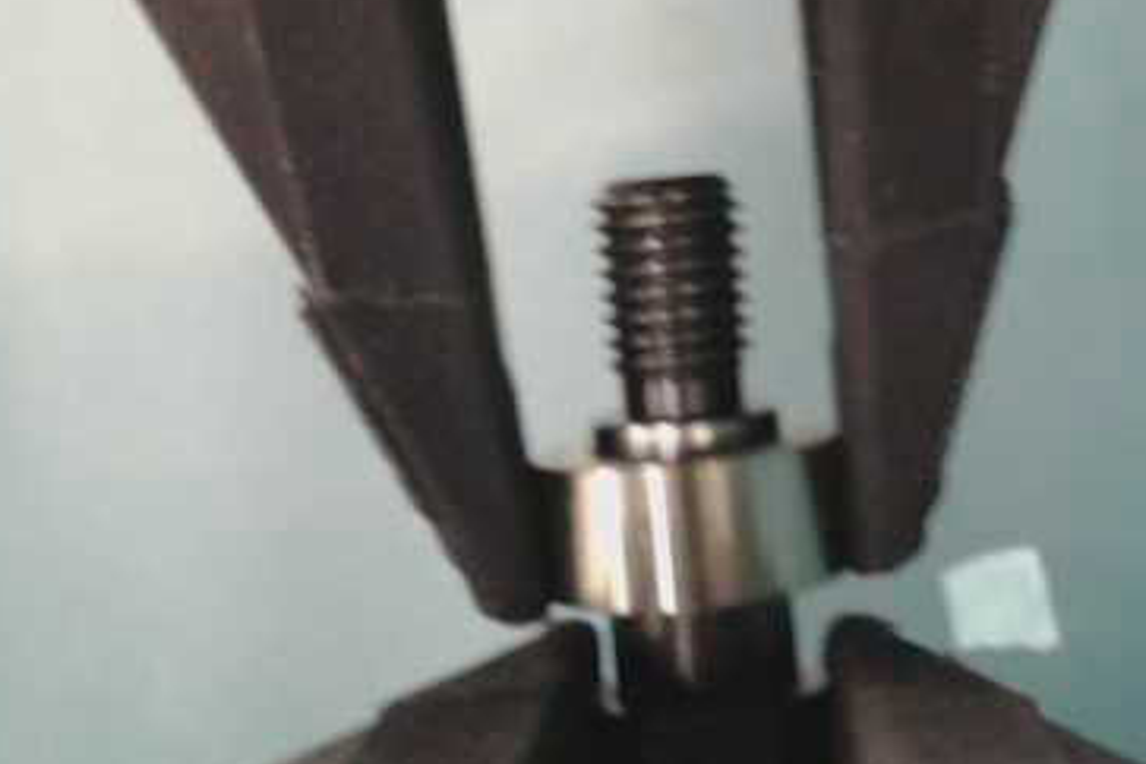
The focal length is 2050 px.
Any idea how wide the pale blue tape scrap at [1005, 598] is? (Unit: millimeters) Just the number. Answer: 13
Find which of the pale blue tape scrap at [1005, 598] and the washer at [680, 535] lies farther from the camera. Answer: pale blue tape scrap
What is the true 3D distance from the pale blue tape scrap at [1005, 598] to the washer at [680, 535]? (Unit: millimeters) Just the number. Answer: 106
